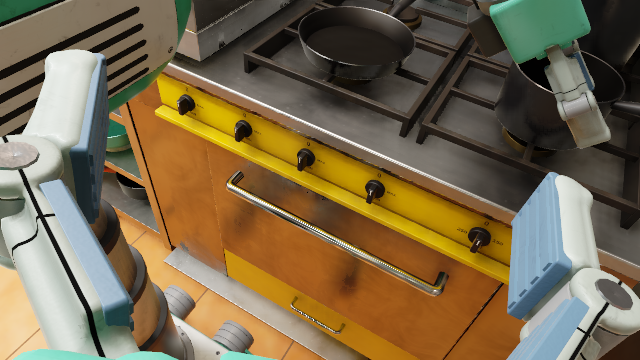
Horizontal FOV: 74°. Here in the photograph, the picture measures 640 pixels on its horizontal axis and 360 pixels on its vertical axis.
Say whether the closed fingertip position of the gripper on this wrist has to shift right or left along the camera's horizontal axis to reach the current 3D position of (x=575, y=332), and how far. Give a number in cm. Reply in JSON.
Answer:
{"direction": "right", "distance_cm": 4.5}

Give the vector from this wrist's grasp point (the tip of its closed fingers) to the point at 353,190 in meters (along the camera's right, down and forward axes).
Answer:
(0.063, 0.030, 0.712)

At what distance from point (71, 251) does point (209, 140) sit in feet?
2.948

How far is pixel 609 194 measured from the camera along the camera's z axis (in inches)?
25.17

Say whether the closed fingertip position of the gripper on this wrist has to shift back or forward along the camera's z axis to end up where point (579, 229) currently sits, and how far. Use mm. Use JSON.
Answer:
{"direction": "back", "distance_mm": 21}

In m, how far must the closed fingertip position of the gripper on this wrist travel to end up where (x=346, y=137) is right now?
0.626

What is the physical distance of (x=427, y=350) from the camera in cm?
106.6

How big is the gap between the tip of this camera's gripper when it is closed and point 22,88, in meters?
0.293

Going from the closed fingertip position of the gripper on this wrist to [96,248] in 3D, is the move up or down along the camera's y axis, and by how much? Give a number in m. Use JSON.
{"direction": "down", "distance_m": 0.020}

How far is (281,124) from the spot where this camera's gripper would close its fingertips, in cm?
71.2

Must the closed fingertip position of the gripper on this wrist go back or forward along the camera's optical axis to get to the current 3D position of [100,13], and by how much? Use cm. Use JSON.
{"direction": "forward", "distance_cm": 21.6}

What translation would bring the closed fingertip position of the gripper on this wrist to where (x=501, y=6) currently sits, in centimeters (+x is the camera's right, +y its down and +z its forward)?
(12.4, -11.1, 17.1)

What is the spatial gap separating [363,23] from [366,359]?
0.997 meters

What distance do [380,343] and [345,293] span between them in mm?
218

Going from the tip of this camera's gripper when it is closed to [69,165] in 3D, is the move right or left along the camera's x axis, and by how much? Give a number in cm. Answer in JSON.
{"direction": "left", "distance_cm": 5.3}

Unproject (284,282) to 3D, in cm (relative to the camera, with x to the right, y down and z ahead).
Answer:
(-10.3, 29.6, 123.2)

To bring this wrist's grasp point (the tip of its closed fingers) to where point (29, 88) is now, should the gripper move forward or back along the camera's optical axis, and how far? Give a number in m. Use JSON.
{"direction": "forward", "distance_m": 0.189}

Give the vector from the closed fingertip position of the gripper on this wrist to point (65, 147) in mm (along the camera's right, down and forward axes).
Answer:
(-52, 3, -44)

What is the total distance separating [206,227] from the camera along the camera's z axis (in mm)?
1289

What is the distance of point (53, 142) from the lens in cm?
8.3
